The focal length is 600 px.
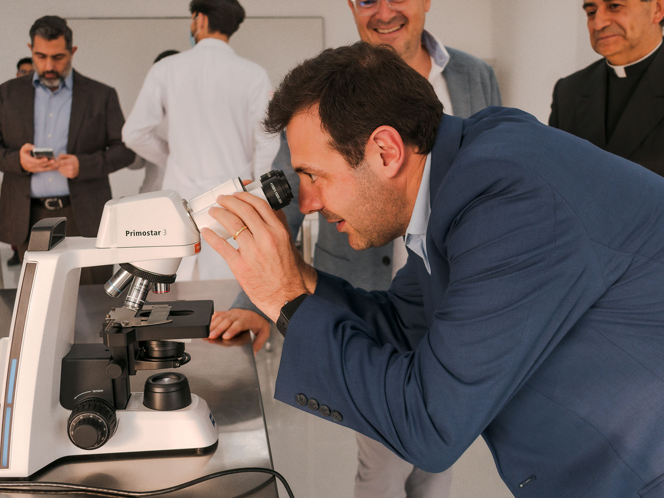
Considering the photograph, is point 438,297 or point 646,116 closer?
point 438,297

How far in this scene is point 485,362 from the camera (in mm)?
785

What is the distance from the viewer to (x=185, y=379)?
37.6 inches

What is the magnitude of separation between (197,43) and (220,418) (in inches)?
104

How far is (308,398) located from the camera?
898mm

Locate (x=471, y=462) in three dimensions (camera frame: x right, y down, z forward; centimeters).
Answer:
(55, 85, 239)

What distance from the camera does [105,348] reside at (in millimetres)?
949

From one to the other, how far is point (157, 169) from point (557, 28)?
3.55 m

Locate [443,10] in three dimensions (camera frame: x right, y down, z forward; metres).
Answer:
(1.21, -2.59, 6.53)

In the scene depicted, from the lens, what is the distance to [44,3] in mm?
5972

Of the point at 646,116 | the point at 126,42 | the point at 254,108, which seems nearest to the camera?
the point at 646,116

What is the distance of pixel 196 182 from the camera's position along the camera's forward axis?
10.7 ft

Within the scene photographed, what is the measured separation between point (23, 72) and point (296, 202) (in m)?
4.43

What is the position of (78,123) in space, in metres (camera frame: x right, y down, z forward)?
(-1.44, -0.71, 3.39)

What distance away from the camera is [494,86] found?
2222 mm

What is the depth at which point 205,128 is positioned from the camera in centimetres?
317

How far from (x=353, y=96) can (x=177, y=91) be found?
2.35 metres

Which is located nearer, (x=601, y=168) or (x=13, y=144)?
(x=601, y=168)

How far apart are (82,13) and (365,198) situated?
19.8 feet

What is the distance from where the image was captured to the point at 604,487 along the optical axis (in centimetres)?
87

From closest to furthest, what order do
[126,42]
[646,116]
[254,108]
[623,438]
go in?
[623,438] < [646,116] < [254,108] < [126,42]

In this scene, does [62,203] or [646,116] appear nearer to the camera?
[646,116]

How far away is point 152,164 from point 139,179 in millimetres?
2736
